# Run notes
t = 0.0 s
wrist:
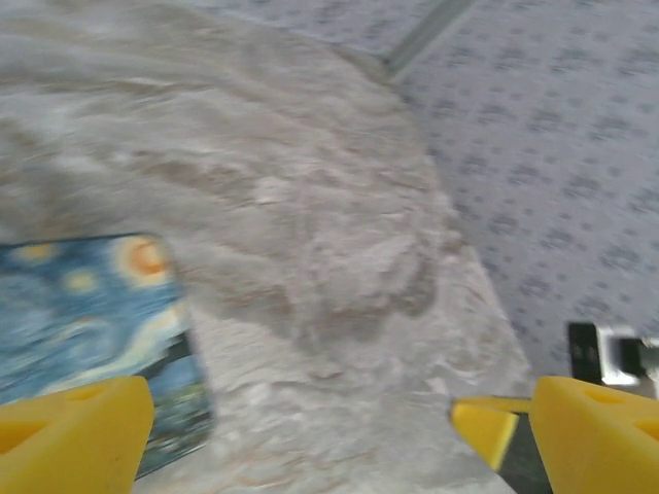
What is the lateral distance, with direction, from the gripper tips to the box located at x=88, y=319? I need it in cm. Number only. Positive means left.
13.0
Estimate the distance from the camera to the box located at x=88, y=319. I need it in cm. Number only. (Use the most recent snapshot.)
20.7
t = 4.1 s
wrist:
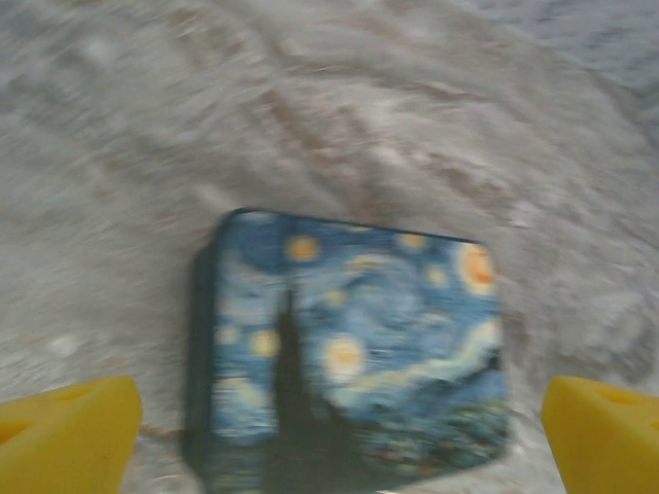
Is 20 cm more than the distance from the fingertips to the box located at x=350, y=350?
yep
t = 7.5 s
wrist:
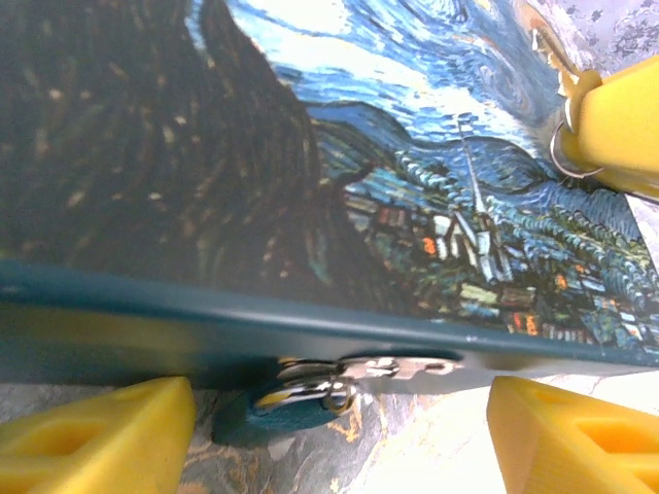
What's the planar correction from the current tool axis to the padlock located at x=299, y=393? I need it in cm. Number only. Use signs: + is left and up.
(0.8, 1.0)
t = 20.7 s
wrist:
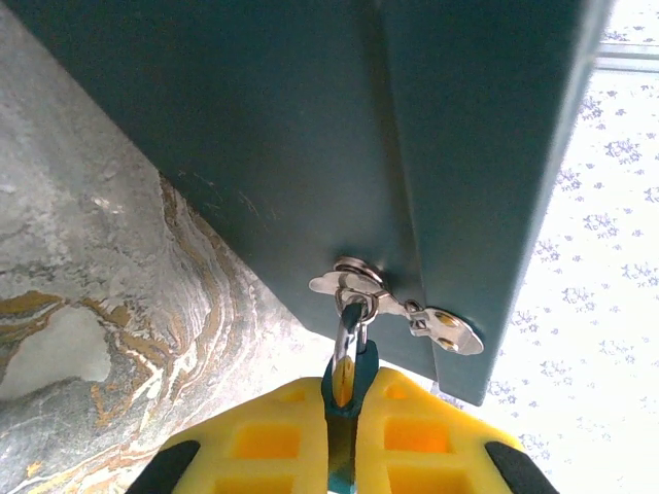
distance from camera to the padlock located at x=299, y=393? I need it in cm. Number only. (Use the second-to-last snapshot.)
8.1
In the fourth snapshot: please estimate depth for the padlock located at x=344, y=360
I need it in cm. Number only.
8.2
